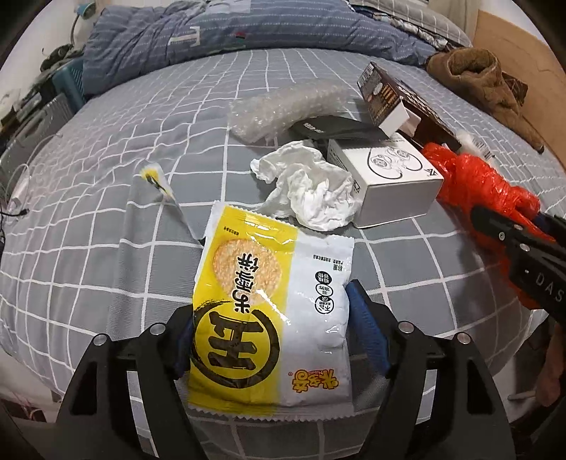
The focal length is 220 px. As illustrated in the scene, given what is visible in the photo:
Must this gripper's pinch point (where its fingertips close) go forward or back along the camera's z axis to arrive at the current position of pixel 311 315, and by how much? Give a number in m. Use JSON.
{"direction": "back", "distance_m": 0.034}

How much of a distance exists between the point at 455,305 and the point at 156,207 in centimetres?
23.0

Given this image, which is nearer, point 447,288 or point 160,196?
point 447,288

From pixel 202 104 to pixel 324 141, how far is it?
0.22 m

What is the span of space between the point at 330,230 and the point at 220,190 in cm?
9.0

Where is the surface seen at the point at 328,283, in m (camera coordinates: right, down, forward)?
(0.025, 0.026, 0.109)

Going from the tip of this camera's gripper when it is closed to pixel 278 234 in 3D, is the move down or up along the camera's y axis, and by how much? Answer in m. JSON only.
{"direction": "up", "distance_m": 0.034}

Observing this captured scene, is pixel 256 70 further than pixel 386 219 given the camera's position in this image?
Yes

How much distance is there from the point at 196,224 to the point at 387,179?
13.0cm

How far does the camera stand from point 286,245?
0.12m

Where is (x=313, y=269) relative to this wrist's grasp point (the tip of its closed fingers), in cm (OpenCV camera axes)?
(1.8, -1.5, -1.8)

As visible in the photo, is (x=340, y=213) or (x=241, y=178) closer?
(x=340, y=213)

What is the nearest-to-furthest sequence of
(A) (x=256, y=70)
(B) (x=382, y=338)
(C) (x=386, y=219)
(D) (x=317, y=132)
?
(B) (x=382, y=338), (C) (x=386, y=219), (D) (x=317, y=132), (A) (x=256, y=70)

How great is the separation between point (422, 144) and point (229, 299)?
206 mm

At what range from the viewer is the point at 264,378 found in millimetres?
77

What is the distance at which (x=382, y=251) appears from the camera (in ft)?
0.44

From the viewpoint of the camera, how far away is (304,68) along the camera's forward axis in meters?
0.39

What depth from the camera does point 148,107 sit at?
304 mm

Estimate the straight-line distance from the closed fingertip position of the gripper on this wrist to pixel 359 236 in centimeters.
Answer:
6.4

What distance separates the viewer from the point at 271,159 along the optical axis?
0.453 feet

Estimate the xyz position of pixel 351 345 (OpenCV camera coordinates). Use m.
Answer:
(0.038, 0.061, 0.102)

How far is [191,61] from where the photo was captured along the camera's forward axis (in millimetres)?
557

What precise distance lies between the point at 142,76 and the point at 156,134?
67.6cm

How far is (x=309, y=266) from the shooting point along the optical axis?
4.48 inches

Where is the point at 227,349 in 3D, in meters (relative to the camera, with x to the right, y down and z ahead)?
(-0.022, 0.049, 0.081)

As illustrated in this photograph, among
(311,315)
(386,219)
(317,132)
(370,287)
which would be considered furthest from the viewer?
(317,132)

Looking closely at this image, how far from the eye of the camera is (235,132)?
0.20m
